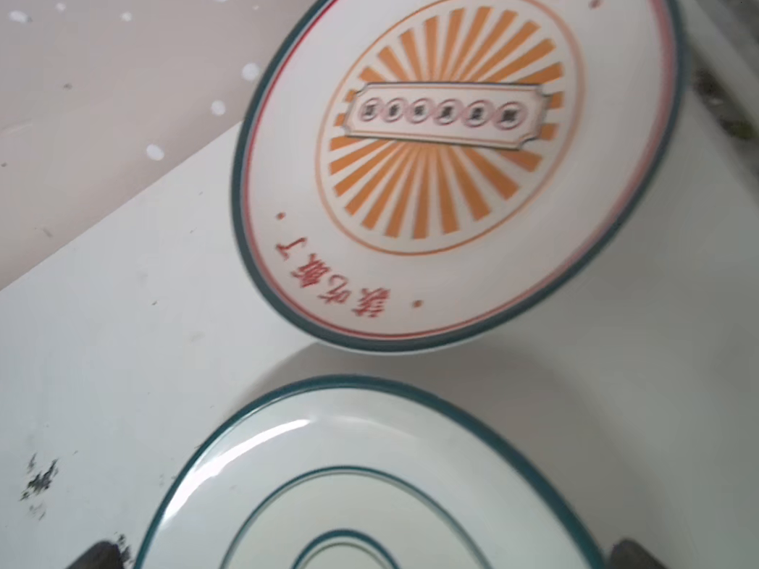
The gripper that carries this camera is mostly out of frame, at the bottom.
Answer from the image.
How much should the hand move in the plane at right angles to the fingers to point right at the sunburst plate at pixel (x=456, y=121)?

Right 4 cm / up 6 cm

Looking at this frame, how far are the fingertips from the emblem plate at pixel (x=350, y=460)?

7 cm

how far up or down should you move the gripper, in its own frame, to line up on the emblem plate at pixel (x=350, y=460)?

Down 4 cm

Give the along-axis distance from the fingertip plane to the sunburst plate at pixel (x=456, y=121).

14 cm

